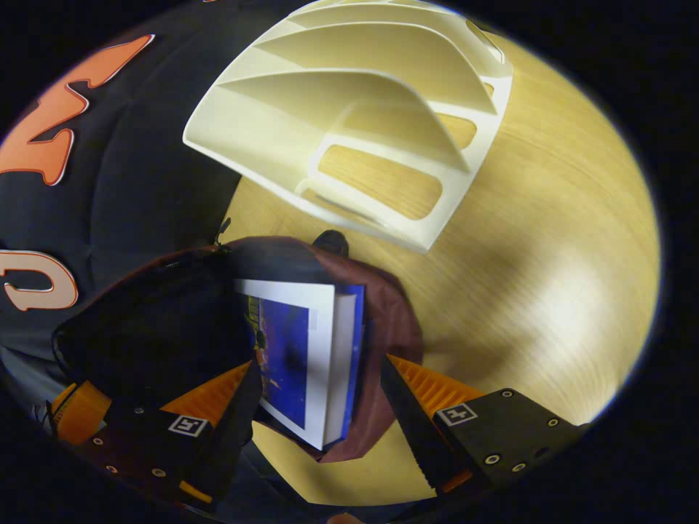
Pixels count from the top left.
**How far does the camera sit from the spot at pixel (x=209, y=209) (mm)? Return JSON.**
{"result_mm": 426}

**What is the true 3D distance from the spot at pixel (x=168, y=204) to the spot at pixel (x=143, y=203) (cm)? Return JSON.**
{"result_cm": 5.4}

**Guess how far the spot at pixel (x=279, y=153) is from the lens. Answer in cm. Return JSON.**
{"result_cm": 25.5}

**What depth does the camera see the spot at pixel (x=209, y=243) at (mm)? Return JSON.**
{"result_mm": 467}

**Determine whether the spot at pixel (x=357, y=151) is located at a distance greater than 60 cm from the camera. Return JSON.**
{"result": false}

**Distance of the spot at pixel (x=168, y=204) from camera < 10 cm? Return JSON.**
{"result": false}

